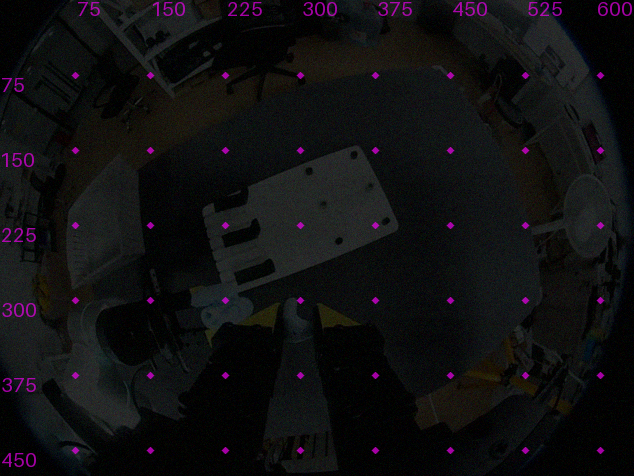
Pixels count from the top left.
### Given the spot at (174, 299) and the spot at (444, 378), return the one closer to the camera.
the spot at (174, 299)

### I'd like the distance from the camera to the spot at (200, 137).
378 millimetres

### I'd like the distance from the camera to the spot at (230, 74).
1332 millimetres

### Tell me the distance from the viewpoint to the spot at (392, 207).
318 millimetres

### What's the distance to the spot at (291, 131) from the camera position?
356 millimetres

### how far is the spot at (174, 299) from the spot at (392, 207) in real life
332 millimetres

